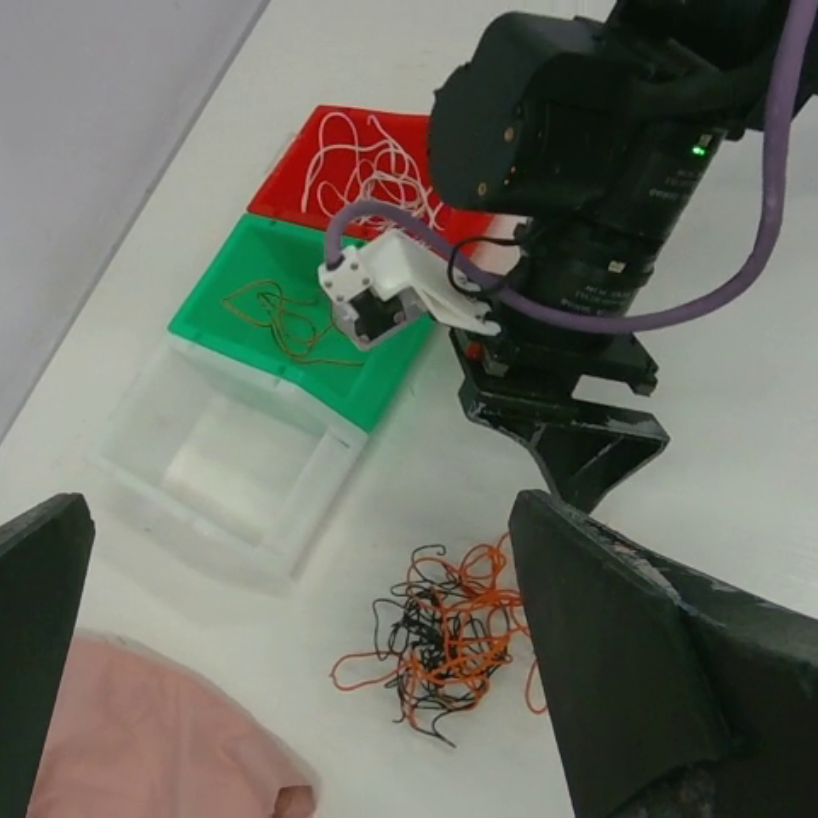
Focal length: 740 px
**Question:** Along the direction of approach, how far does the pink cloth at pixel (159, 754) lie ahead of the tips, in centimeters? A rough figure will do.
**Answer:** 6 cm.

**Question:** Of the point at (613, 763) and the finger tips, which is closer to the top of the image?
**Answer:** The finger tips.

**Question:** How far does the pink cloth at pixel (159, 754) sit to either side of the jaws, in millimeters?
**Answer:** 100 mm to the left.

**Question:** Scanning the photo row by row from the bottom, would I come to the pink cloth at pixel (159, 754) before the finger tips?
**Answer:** Yes.

